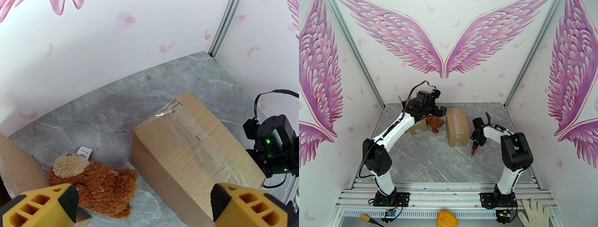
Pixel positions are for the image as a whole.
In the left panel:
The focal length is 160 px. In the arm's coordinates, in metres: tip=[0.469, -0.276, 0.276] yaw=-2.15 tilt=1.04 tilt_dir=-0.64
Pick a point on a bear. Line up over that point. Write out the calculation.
Bear: at (97, 183)
Spot straight below the gripper: (134, 201)
Offset right in the picture ≈ -0.069 m
Offset up in the picture ≈ 0.024 m
Picture right, in the arm's axes = (cos(yaw), sin(yaw)) = (cos(-2.15), sin(-2.15)) = (-0.547, -0.837)
Picture up, in the arm's axes = (-sin(yaw), cos(yaw)) = (0.837, -0.547)
Move = offset right × picture right + offset up × picture up = -0.069 × (-0.547, -0.837) + 0.024 × (0.837, -0.547) = (0.058, 0.045) m
Target = tip + move = (0.469, -0.276) + (0.058, 0.045) = (0.527, -0.231) m
Distance to move = √(0.058² + 0.045²) = 0.073 m
Lined up before moving (within 0.02 m)? 0.073 ≥ 0.02, so no
